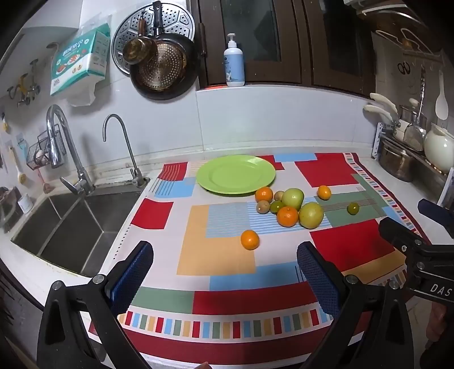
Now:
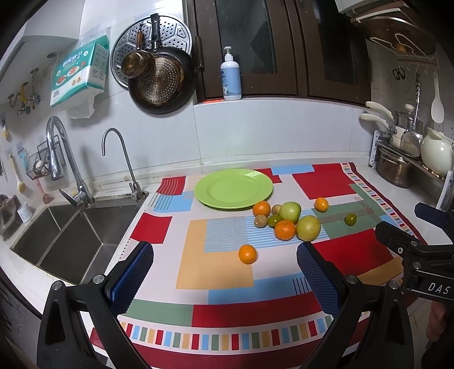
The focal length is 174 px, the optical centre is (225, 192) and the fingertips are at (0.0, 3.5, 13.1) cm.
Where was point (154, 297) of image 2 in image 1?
[155, 284]
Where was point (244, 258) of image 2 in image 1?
[246, 244]
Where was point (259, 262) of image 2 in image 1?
[261, 249]
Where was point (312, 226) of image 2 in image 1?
[315, 214]
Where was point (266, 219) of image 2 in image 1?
[268, 205]
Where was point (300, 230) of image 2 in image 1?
[302, 217]
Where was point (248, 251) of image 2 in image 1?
[251, 237]
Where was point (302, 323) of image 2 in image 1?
[304, 311]
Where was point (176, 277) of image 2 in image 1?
[178, 263]
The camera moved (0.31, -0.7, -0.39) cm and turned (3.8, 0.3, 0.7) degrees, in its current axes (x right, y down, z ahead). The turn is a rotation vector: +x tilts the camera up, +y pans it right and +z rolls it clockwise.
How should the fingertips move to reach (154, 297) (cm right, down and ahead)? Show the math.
Same point in image 1: (155, 284)
Lens distortion: too large to triangulate
Estimated depth: about 23.0 cm
Right of the camera: about -11.5 cm
Down from the camera: about 17.1 cm
From the fingertips = (right, down, depth) - fingertips = (-11.5, 17.1, 23.0) - (0.0, 3.5, 13.1) = (-11.5, 13.6, 9.9) cm
Between the fingers? no
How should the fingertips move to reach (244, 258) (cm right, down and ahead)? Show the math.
Same point in image 1: (246, 244)
Lens distortion: small
Without the rotation = (246, 244) rotated by (-3.8, -0.3, -0.7) degrees = (246, 257)
Shift in x = 246 - 244 = 2 px, too small to triangulate
Estimated depth: about 27.6 cm
Right of the camera: about 3.2 cm
Down from the camera: about 11.0 cm
From the fingertips = (right, down, depth) - fingertips = (3.2, 11.0, 27.6) - (0.0, 3.5, 13.1) = (3.2, 7.5, 14.5) cm
Between the fingers? no
